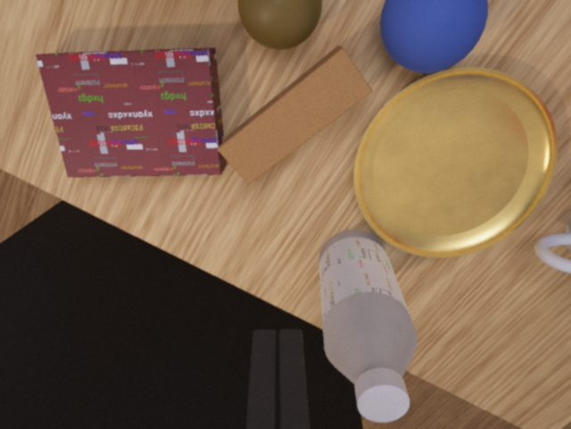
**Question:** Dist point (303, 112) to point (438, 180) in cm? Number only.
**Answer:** 13.9

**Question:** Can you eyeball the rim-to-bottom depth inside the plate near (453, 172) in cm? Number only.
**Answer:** 1.0

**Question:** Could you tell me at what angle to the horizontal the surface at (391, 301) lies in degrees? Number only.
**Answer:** 90

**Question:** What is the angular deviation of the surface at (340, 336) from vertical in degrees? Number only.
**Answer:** 30

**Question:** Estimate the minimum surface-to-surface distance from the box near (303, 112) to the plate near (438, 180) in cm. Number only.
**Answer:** 2.1

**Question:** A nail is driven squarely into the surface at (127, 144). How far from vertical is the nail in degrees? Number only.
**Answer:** 0

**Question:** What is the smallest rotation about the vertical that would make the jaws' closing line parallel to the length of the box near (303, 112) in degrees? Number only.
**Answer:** 38

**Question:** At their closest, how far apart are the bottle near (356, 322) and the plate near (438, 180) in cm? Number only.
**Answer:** 0.6

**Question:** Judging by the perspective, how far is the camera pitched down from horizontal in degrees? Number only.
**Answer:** 66

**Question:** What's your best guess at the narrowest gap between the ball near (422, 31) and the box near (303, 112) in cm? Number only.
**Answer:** 2.3

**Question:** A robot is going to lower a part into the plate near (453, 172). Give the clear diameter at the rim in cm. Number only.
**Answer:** 15.6

